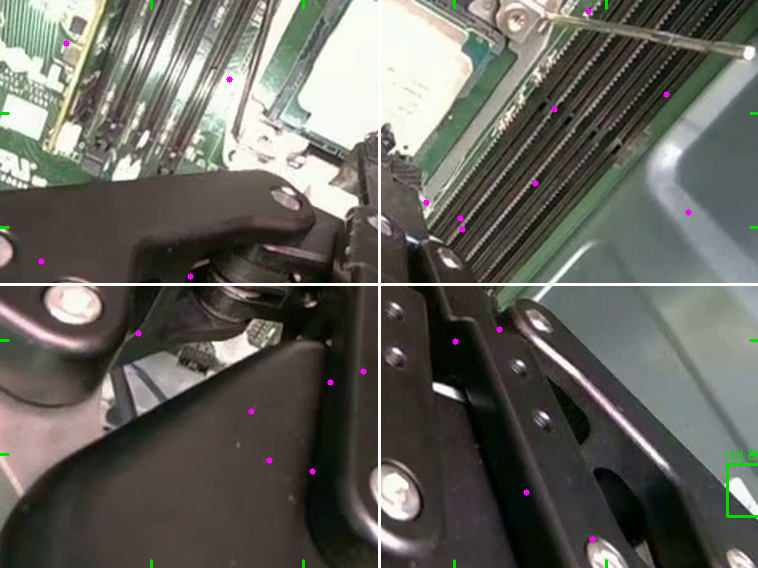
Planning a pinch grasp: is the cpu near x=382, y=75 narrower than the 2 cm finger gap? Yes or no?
no
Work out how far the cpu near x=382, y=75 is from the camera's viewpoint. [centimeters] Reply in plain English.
In camera coordinates, the cpu near x=382, y=75 has a depth of 19 cm.
